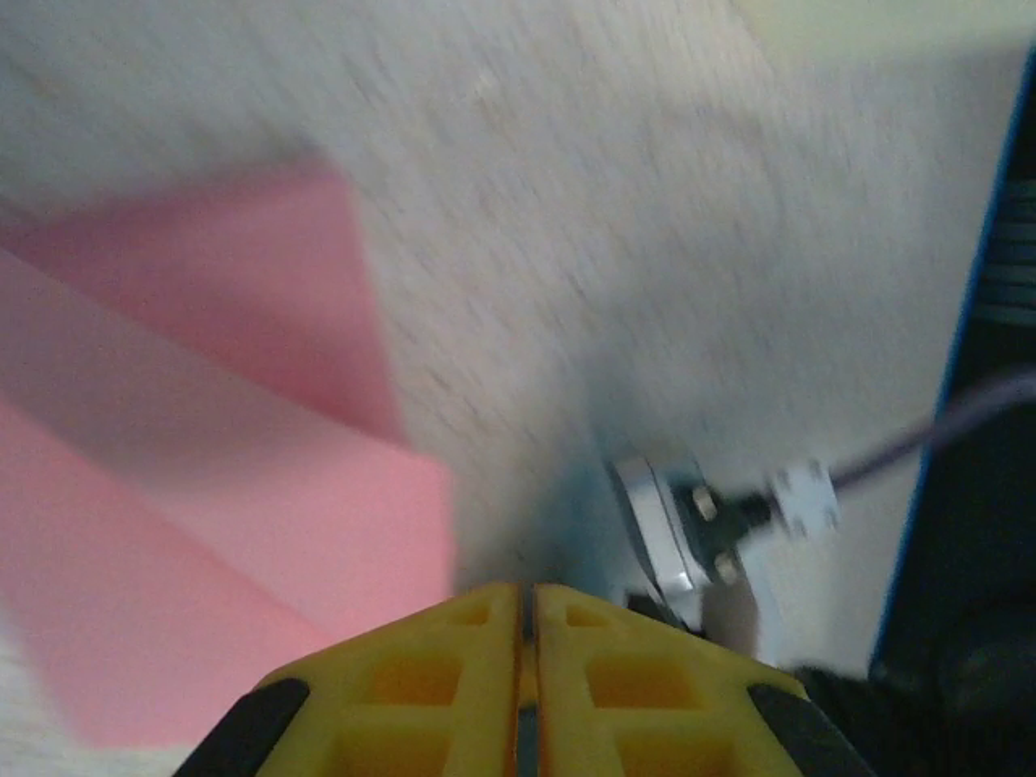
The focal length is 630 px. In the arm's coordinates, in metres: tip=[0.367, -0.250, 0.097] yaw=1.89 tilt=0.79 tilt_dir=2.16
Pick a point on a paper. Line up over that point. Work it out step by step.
Paper: at (203, 530)
Going straight down, the gripper lands at: (283, 457)
Gap right in the picture ≈ -0.021 m
Gap up in the picture ≈ -0.012 m
Picture right, in the arm's axes = (cos(yaw), sin(yaw)) = (cos(1.89), sin(1.89)) = (-0.314, 0.949)
Picture up, in the arm's axes = (-sin(yaw), cos(yaw)) = (-0.949, -0.314)
Move = gap right × picture right + gap up × picture up = -0.021 × (-0.314, 0.949) + (-0.012) × (-0.949, -0.314) = (0.018, -0.016) m
Goal = tip + move = (0.367, -0.250) + (0.018, -0.016) = (0.385, -0.266) m
Length of the move = √(0.018² + (-0.016)²) = 0.024 m
Lined up before moving (within 0.02 m)? 0.024 ≥ 0.02, so no
